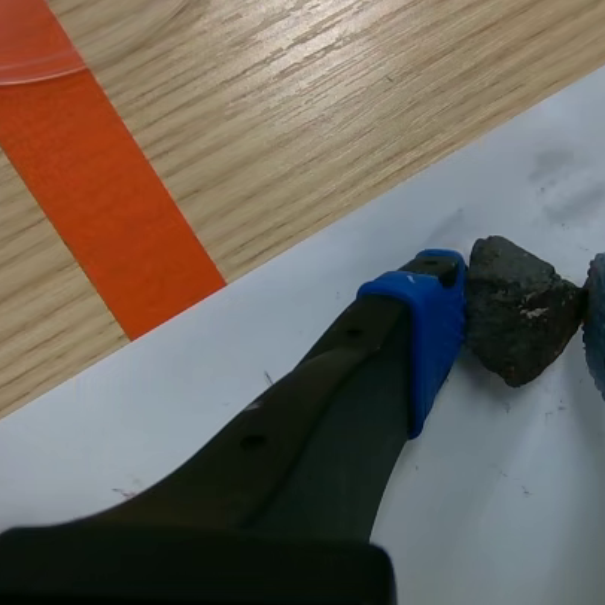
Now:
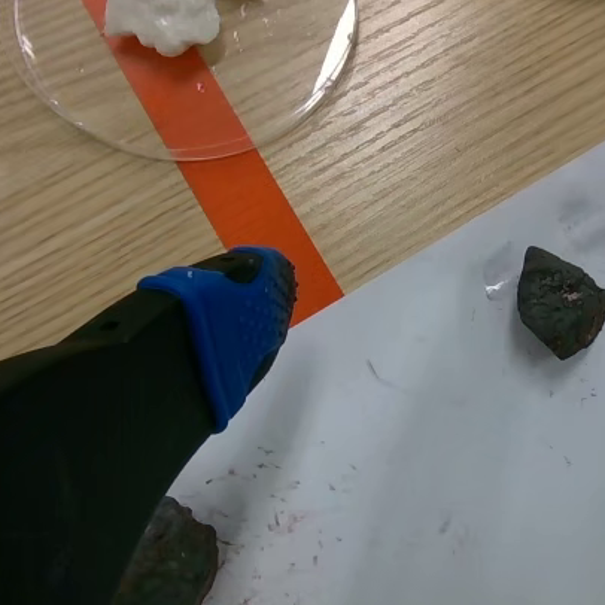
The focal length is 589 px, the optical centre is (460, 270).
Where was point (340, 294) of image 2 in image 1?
[220, 284]
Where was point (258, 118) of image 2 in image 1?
[90, 22]
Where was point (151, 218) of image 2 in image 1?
out of view
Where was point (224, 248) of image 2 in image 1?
[47, 219]
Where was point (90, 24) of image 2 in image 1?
out of view
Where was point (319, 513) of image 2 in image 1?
hidden
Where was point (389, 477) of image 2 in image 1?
hidden
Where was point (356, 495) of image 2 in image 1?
hidden
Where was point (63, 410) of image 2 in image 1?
on the gripper
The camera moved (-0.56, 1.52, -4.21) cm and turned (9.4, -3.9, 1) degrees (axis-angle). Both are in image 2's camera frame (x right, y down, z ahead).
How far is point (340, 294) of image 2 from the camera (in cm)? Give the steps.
Match in image 1: (220, 284)
Lens distortion: small
Corrected for the turn = (220, 284) rotated by (-9.4, 3.9, -1) degrees = (263, 384)
Shift in y = 384 - 294 = 90 px
Pixels from centre = 384 - 270 = 114 px
Depth = (focal length · move down - pixels from centre · move ahead) / shift = (589 · 1.52 - 114 · (-4.21)) / 90 = (895.28 - (-479.94)) / 90 = 1375.22 / 90 = 15.3 cm
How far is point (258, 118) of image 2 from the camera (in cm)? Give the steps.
Match in image 1: (90, 22)
Lens distortion: small
Corrected for the turn = (90, 22) rotated by (-9.4, 3.9, -1) degrees = (157, 142)
Shift in x = 157 - 258 = -101 px
Pixels from centre = 157 - 460 = -303 px
Depth = (focal length · move right - pixels from centre · move ahead) / shift = (589 · (-0.56) - (-303) · (-4.21)) / (-101) = (-329.84 - 1275.63) / (-101) = -1605.47 / (-101) = 15.9 cm
